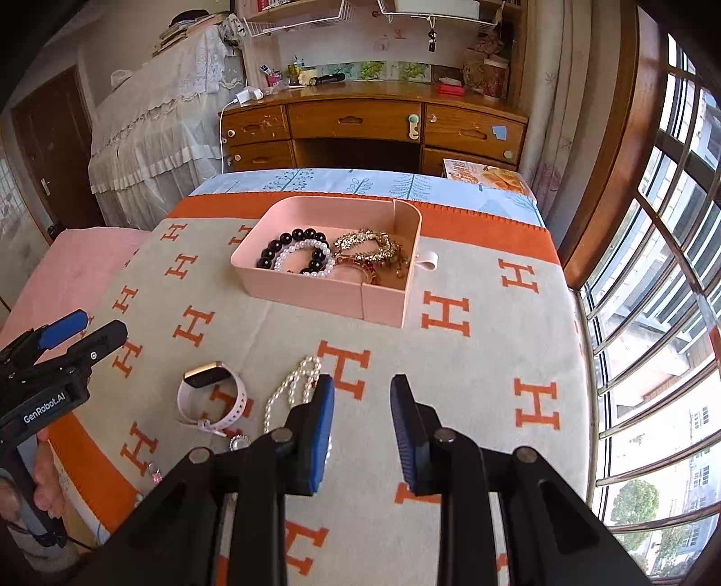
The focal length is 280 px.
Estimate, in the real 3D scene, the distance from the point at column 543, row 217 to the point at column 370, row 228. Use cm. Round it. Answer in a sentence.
As the crow flies, the point at column 543, row 217 to the point at column 370, row 228 is 83 centimeters.
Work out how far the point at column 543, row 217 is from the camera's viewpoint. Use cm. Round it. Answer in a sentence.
The point at column 543, row 217 lies at roughly 79 centimeters from the camera.
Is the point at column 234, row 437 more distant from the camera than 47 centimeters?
No
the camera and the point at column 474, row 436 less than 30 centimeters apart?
Yes
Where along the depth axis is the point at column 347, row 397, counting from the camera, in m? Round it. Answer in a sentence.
Relative to the camera, the point at column 347, row 397 sits at a depth of 0.21 meters.
